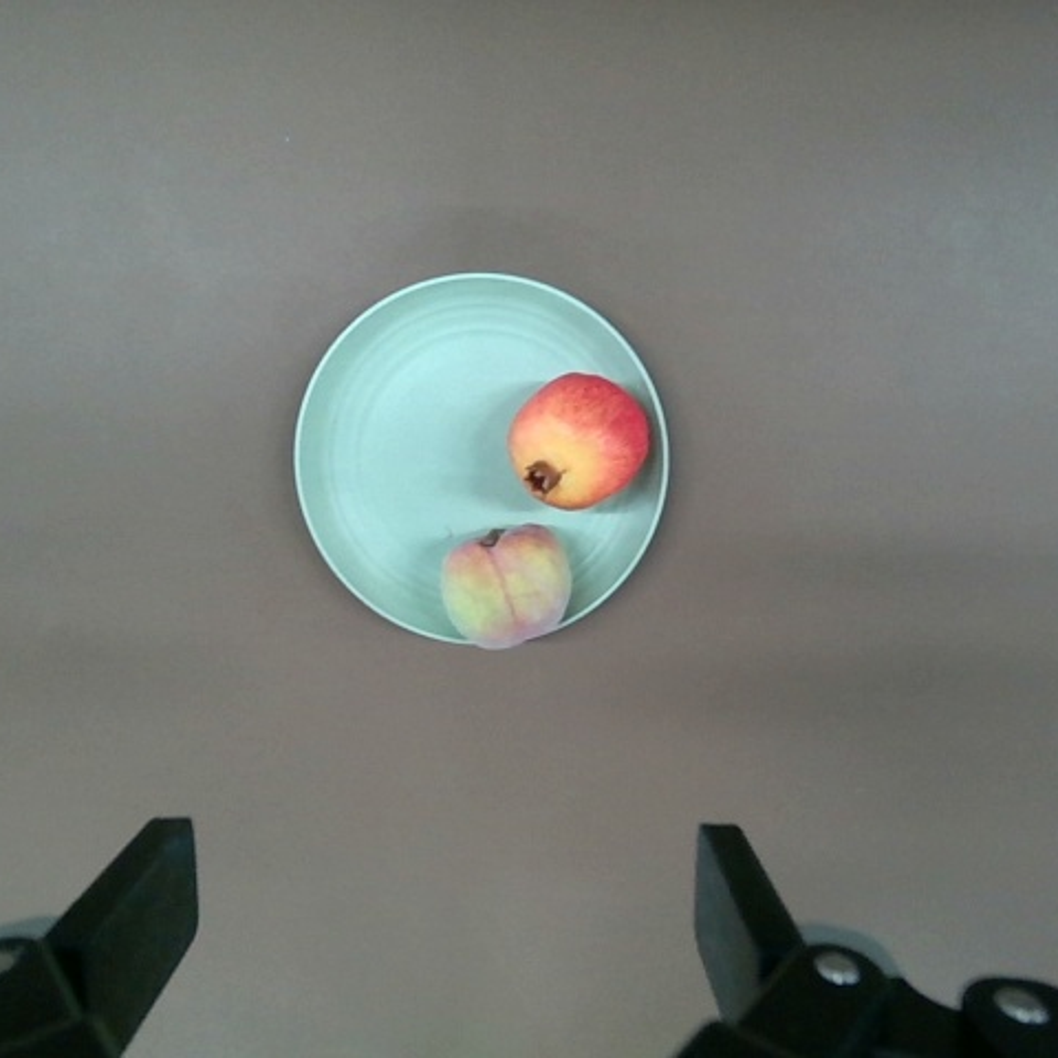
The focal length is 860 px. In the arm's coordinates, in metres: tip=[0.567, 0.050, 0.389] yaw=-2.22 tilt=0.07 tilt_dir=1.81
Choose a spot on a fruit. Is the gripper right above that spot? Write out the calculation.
Fruit: at (508, 583)
Going straight down, the gripper lands at: (511, 536)
Gap right in the picture: about -0.002 m
Gap up in the picture: about -0.023 m
Picture right, in the arm's axes = (cos(yaw), sin(yaw)) = (cos(-2.22), sin(-2.22)) = (-0.605, -0.797)
Picture up, in the arm's axes = (-sin(yaw), cos(yaw)) = (0.797, -0.605)
Move = gap right * picture right + gap up * picture up = -0.002 * (-0.605, -0.797) + (-0.023) * (0.797, -0.605) = (-0.017, 0.016) m
New position = tip + move = (0.567, 0.050) + (-0.017, 0.016) = (0.550, 0.066) m
Length of the move = sqrt((-0.017)^2 + 0.016^2) = 0.023 m
Lined up (within 0.02 m)? 0.023 >= 0.02, so no
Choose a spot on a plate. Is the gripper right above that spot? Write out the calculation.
Plate: at (404, 474)
Going straight down, the gripper lands at: (511, 536)
Gap right in the picture: about -0.069 m
Gap up in the picture: about 0.032 m
Picture right, in the arm's axes = (cos(yaw), sin(yaw)) = (cos(-2.22), sin(-2.22)) = (-0.605, -0.797)
Picture up, in the arm's axes = (-sin(yaw), cos(yaw)) = (0.797, -0.605)
Move = gap right * picture right + gap up * picture up = -0.069 * (-0.605, -0.797) + 0.032 * (0.797, -0.605) = (0.067, 0.036) m
New position = tip + move = (0.567, 0.050) + (0.067, 0.036) = (0.634, 0.086) m
Length of the move = sqrt(0.067^2 + 0.036^2) = 0.076 m
Lined up (within 0.02 m)? 0.076 >= 0.02, so no
